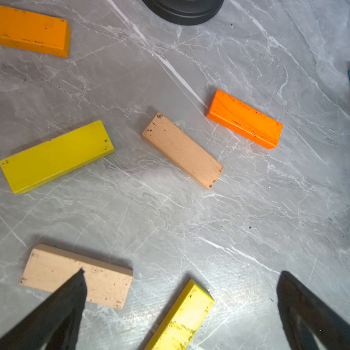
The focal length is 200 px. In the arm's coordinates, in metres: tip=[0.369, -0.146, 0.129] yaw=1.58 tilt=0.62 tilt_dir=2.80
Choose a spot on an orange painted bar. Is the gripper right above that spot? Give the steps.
Orange painted bar: at (242, 120)
Where the gripper would land: (158, 235)
Gap right in the image: about 0.092 m
Gap up in the image: about 0.117 m
Image right, in the arm's axes = (cos(yaw), sin(yaw)) = (cos(1.58), sin(1.58)) = (-0.009, 1.000)
Image up, in the arm's axes = (-sin(yaw), cos(yaw)) = (-1.000, -0.009)
Move = gap right * image right + gap up * image up = 0.092 * (-0.009, 1.000) + 0.117 * (-1.000, -0.009) = (-0.118, 0.091) m
New position = tip + move = (0.369, -0.146) + (-0.118, 0.091) = (0.251, -0.055) m
Distance to move = sqrt((-0.118)^2 + 0.091^2) = 0.149 m
Lined up (within 0.02 m)? 0.149 >= 0.02, so no
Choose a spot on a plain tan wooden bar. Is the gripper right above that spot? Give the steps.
Plain tan wooden bar: at (182, 149)
Where the gripper would land: (158, 235)
Gap right in the image: about 0.023 m
Gap up in the image: about 0.083 m
Image right, in the arm's axes = (cos(yaw), sin(yaw)) = (cos(1.58), sin(1.58)) = (-0.009, 1.000)
Image up, in the arm's axes = (-sin(yaw), cos(yaw)) = (-1.000, -0.009)
Move = gap right * image right + gap up * image up = 0.023 * (-0.009, 1.000) + 0.083 * (-1.000, -0.009) = (-0.083, 0.022) m
New position = tip + move = (0.369, -0.146) + (-0.083, 0.022) = (0.286, -0.124) m
Distance to move = sqrt((-0.083)^2 + 0.022^2) = 0.086 m
Lined up (within 0.02 m)? 0.086 >= 0.02, so no
